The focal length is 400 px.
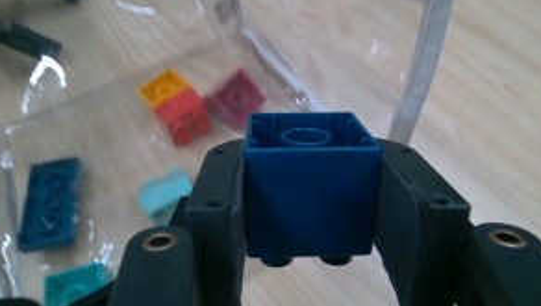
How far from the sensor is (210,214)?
0.226ft

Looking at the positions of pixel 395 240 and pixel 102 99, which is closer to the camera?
pixel 395 240

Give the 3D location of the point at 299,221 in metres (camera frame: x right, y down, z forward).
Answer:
(0.006, 0.015, 0.090)

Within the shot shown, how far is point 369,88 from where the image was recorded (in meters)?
0.318

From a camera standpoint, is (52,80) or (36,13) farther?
(36,13)

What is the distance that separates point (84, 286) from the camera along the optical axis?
22.4cm

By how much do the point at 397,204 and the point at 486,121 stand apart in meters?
0.258

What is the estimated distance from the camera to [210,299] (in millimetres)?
73

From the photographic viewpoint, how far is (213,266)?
2.80 inches

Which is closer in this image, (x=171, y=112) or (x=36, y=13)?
(x=171, y=112)

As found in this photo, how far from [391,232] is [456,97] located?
0.264 metres

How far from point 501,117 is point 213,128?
0.215 meters

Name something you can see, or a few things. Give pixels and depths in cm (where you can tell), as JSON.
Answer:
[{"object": "blue brick", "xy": [308, 182], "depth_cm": 8.8}, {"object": "bag", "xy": [327, 4]}]

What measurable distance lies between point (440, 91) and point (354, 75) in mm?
68

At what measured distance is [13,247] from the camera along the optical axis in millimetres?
261

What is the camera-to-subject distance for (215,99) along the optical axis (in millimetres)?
284

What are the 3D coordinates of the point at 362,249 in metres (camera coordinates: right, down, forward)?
(0.021, 0.022, 0.092)

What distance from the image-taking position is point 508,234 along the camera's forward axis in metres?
0.067
